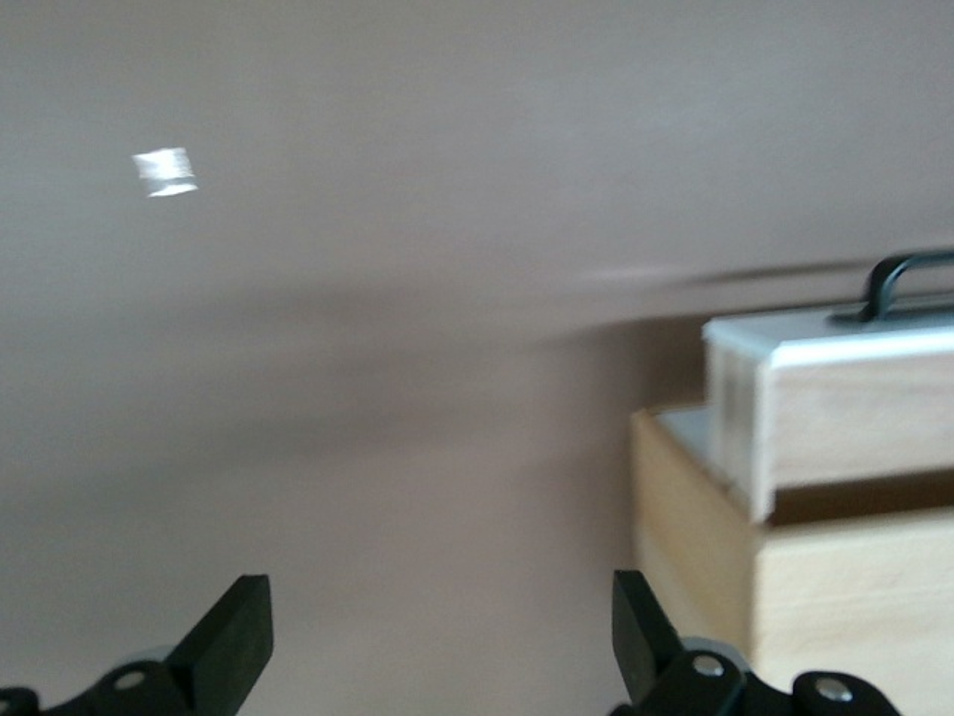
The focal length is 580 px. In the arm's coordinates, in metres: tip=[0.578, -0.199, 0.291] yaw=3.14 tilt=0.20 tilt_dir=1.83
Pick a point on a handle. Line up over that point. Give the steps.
Handle: at (889, 269)
Spot straight below the gripper: (447, 338)
Offset right in the image ≈ 0.260 m
Offset up in the image ≈ 0.060 m
Image right, in the arm's axes = (cos(yaw), sin(yaw)) = (cos(3.14), sin(3.14)) = (-1.000, 0.002)
Image up, in the arm's axes = (-sin(yaw), cos(yaw)) = (-0.002, -1.000)
Move = offset right * image right + offset up * image up = 0.260 * (-1.000, 0.002) + 0.060 * (-0.002, -1.000) = (-0.260, -0.059) m
New position = tip + move = (0.578, -0.199) + (-0.260, -0.059) = (0.318, -0.258) m
Length of the move = sqrt((-0.260)^2 + (-0.059)^2) = 0.267 m
Lined up to begin with (within 0.02 m)? 0.267 >= 0.02, so no
